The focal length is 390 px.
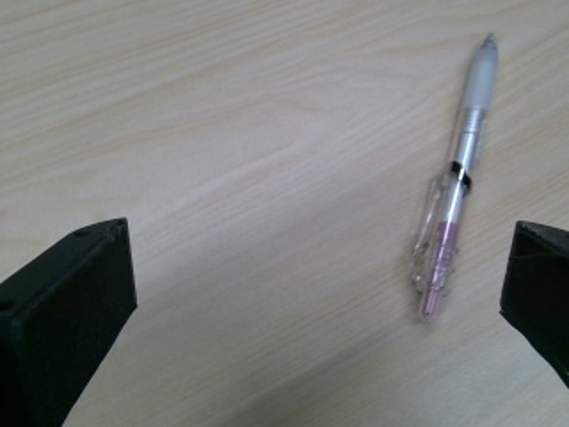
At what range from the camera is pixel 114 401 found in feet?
0.43

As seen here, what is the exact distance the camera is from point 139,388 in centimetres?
13.3

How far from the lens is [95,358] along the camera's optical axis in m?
0.07

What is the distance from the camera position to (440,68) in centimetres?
19.3

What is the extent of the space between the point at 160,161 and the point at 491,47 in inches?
6.61

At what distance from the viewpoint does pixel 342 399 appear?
133 millimetres

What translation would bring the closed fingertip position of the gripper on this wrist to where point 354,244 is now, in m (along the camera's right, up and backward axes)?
(0.019, -0.005, -0.041)

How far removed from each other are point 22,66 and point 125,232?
0.17m

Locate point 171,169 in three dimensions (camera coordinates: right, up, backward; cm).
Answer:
(-4.9, 1.9, -16.9)

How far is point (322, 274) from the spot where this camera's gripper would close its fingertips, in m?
0.04

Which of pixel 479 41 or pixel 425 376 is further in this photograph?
pixel 479 41

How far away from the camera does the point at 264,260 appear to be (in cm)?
15.2

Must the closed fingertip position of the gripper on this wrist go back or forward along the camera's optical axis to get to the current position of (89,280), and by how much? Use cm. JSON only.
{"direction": "back", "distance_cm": 4.4}

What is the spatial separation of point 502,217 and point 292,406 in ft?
0.37

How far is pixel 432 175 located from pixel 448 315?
0.06m

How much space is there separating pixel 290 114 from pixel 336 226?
0.06 meters

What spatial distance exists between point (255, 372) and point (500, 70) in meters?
0.18

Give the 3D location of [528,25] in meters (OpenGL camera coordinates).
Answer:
(0.131, 0.101, -0.206)

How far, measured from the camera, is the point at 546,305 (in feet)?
0.25

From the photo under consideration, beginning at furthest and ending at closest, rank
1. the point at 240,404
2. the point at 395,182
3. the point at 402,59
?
the point at 402,59, the point at 395,182, the point at 240,404

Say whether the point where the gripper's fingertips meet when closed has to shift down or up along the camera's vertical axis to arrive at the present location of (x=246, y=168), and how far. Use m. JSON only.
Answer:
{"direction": "up", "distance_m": 0.027}

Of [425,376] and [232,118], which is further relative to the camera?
[232,118]

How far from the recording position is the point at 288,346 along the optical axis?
0.14 metres

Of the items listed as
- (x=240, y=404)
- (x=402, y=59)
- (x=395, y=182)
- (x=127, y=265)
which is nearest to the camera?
(x=127, y=265)

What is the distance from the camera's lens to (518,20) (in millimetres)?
208

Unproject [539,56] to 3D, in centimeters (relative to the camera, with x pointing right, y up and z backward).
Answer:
(13.1, 8.1, -19.6)

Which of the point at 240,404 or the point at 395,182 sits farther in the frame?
the point at 395,182
